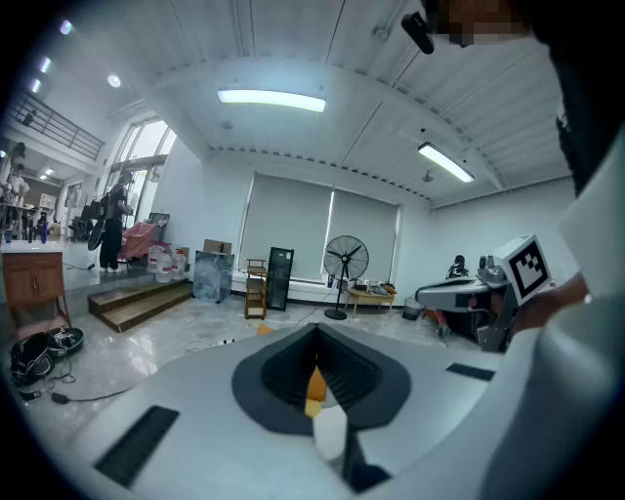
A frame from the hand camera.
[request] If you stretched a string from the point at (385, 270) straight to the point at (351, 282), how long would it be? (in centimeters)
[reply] 104.5 cm.
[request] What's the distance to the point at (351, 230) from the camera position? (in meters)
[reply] 3.191 m.
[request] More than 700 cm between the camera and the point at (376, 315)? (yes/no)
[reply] No.
